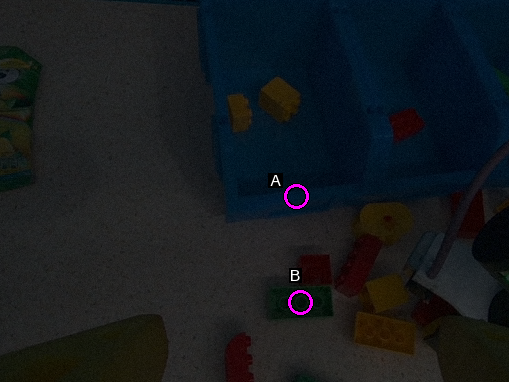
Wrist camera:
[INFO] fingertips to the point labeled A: 10.9 inches.
